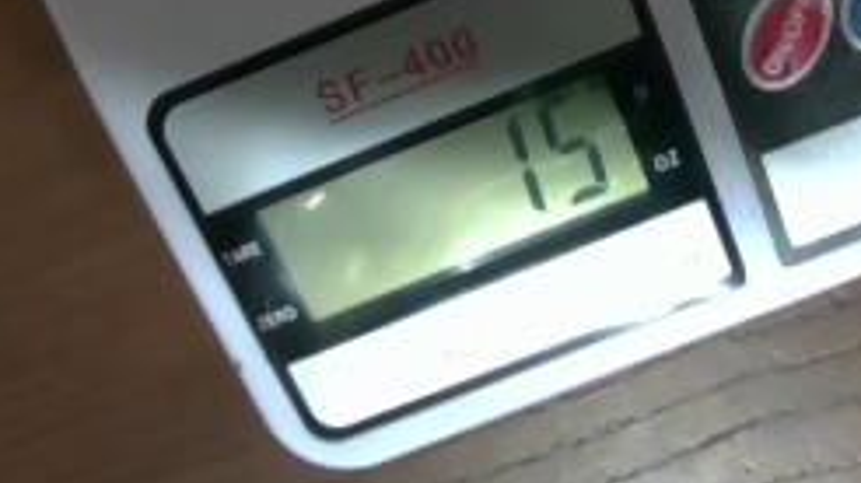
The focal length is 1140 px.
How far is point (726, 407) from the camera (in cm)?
18.5
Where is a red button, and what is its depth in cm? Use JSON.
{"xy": [796, 19], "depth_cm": 15.3}
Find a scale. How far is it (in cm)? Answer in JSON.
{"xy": [575, 47], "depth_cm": 15.2}
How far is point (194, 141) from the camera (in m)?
0.153
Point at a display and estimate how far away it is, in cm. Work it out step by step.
Location: (537, 166)
Opposite edges: (289, 270), (625, 130)
Apparent size = √((625 − 289)² + (270 − 130)²) = 364 px
Actual size ≈ 5.1 cm
Depth = focal length × actual size ÷ apparent size = 1140 × 5.1 ÷ 364 = 16.0 cm
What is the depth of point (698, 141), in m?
0.158
